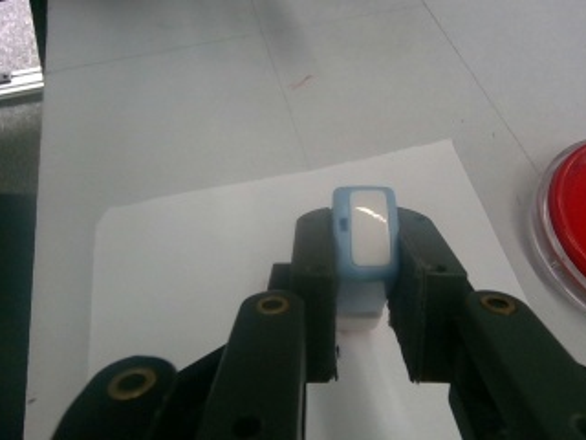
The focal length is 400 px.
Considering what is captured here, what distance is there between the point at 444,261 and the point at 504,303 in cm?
1.3

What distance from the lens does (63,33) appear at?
8.31 inches

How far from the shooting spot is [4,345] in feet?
0.625

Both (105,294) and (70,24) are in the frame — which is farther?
(70,24)

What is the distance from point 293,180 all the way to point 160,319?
7.1 centimetres

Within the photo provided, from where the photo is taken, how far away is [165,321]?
0.137 m

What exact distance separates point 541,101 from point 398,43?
75 mm

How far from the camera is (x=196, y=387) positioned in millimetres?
66

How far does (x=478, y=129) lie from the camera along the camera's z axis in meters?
0.171

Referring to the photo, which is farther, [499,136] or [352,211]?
[499,136]

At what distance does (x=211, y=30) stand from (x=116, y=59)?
0.049 m

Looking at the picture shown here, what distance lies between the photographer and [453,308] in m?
0.073

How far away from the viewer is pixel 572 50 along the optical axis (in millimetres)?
193

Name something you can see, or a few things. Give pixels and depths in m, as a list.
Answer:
- smooth white paper sheet (213, 275): 0.144 m

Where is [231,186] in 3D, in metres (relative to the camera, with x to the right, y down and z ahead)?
(-0.024, -0.014, 0.162)

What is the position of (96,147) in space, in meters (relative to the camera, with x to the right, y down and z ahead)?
(-0.083, -0.031, 0.175)

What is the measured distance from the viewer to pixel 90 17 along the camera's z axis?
21.7 cm

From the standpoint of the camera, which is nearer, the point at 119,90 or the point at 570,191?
the point at 570,191
